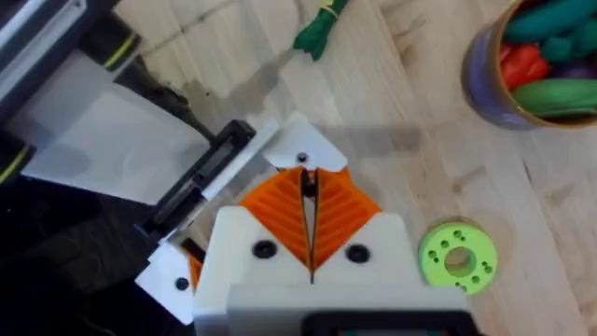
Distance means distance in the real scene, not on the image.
measured distance the point at (469, 276) to the point at (170, 79) = 434 mm
measured distance the point at (109, 171) to the holder near (297, 150) = 117 mm
measured distance the point at (433, 194) to the point at (318, 174) = 279 mm
measured distance the point at (531, 83) to the point at (172, 212) = 356 mm
sensor-to-point at (172, 212) distance = 235 mm
farthest of the holder near (297, 150) and the point at (109, 171) = the holder near (297, 150)
distance from camera to the point at (531, 83) = 343 mm
the point at (433, 194) range from camera = 420 mm
